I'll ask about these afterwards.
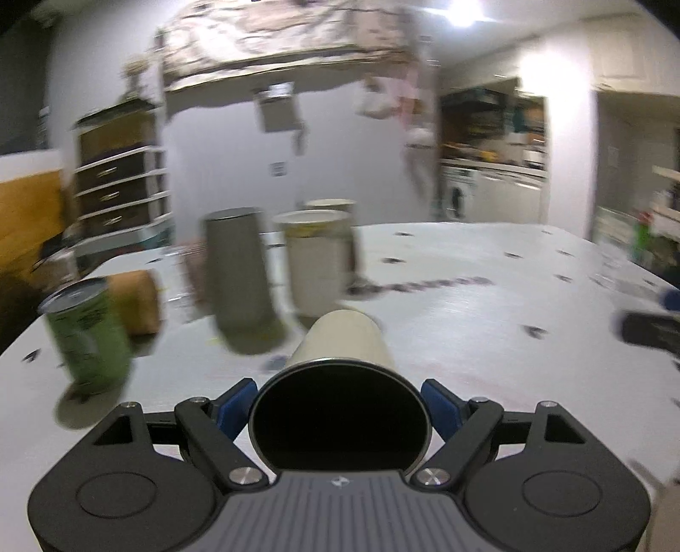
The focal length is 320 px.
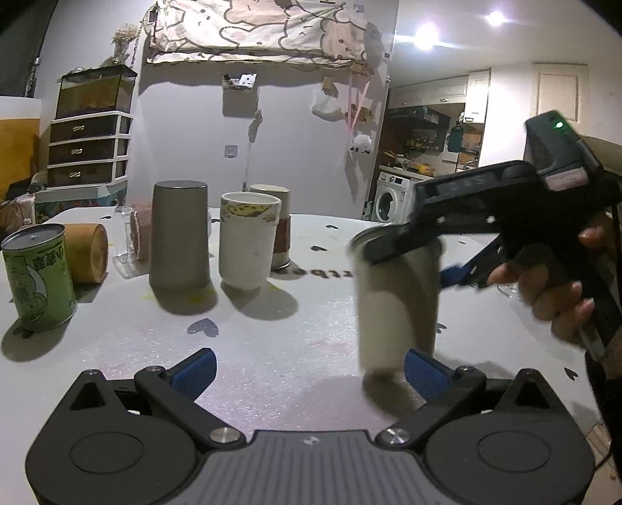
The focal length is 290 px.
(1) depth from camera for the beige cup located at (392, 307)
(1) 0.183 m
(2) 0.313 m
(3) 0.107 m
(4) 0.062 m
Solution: 1
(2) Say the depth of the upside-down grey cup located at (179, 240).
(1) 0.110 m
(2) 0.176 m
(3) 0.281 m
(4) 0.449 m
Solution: 3
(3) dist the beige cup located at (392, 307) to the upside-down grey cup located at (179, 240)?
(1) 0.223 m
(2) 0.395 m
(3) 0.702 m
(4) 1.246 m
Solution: 1
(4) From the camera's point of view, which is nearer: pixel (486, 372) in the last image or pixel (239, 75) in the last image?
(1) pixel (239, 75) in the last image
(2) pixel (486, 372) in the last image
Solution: 2
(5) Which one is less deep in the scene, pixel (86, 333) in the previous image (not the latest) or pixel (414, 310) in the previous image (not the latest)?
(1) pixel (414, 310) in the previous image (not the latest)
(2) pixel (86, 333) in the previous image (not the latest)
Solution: 2
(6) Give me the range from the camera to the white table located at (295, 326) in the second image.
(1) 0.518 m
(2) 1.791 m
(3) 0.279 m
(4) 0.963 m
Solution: 3
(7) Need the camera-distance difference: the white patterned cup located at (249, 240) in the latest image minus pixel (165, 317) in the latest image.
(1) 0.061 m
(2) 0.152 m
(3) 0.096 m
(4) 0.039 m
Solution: 4
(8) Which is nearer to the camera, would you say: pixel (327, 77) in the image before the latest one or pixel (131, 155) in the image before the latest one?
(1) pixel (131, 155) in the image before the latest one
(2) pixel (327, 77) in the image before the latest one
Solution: 1
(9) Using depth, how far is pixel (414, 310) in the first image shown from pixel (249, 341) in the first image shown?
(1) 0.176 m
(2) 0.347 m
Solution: 1
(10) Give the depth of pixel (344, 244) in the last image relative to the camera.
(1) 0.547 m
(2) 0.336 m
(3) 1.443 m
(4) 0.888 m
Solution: 1
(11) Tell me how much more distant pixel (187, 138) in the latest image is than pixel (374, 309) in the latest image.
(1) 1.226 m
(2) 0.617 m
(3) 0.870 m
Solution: 3
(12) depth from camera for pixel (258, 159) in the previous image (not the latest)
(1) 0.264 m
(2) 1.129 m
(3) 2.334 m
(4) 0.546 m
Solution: 2
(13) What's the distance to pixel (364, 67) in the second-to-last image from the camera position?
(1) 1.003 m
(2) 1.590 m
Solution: 1
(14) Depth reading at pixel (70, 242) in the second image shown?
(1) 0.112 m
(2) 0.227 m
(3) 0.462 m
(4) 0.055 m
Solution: 2
